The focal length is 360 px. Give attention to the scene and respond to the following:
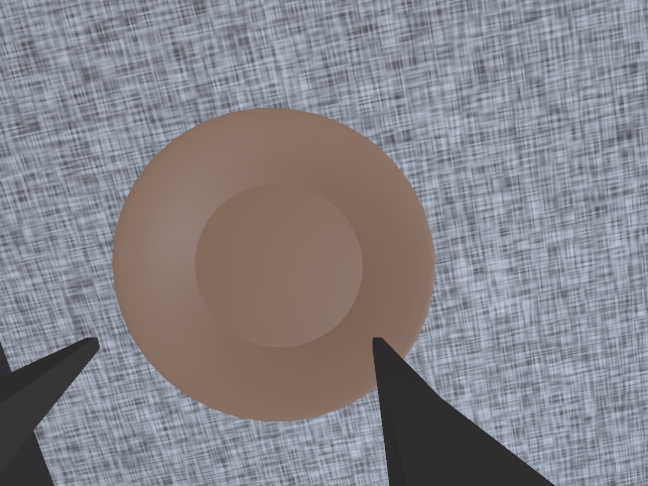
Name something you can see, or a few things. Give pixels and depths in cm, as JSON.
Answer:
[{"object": "plate", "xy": [272, 263], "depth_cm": 19.6}]

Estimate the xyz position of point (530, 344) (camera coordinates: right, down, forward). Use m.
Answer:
(0.120, 0.059, 0.208)

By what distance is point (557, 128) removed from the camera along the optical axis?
0.189m

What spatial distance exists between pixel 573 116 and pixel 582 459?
0.669 ft

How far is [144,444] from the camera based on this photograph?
0.217 meters

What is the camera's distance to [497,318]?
206 millimetres

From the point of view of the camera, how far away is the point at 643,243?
0.199 meters

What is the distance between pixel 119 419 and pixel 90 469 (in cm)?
3.8

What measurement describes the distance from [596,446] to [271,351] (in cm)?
20.6

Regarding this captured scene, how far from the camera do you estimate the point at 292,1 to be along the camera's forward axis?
18.0 cm

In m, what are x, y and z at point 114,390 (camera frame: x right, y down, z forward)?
(-0.121, 0.085, 0.212)

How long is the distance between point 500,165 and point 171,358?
201mm

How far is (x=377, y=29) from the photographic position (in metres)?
0.182

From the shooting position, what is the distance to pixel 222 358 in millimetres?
198

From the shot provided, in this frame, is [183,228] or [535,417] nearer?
[183,228]

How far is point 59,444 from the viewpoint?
0.217 meters
